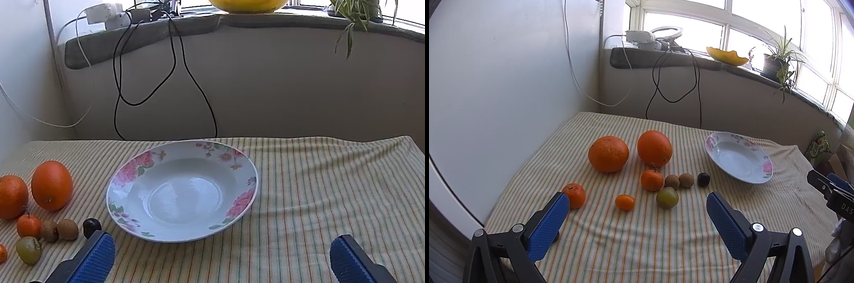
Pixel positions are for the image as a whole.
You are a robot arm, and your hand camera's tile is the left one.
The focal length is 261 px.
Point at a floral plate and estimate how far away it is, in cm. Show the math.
Location: (182, 197)
Opposite edges: (105, 200), (259, 183)
Span in the image = √((259 - 105)² + (200 - 183)²) = 155 px
Real span ≈ 17.3 cm
Depth = focal length × real span / span in the image = 261 × 17.3 / 155 = 29.1 cm
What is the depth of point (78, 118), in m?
0.66
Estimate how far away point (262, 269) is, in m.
0.22
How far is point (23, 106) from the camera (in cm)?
48.2
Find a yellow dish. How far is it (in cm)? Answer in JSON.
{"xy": [247, 0], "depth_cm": 45.2}
